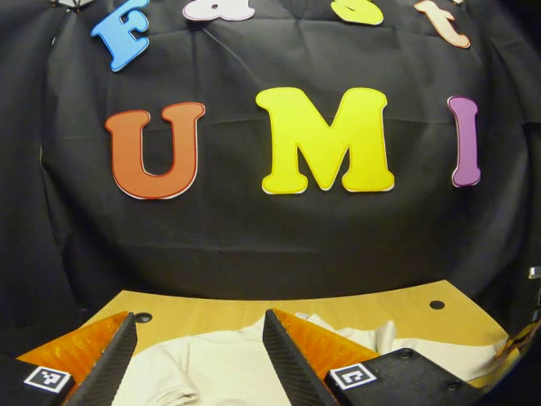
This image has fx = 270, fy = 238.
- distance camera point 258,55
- 60.2 centimetres.
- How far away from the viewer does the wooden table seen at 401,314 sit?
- 59.7 centimetres.
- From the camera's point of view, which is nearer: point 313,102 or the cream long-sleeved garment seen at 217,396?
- The cream long-sleeved garment seen at 217,396.
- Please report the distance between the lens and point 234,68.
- 60.7 centimetres.
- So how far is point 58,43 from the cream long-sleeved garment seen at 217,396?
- 127.2 centimetres.
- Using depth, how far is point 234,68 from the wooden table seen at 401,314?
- 86.7 centimetres.
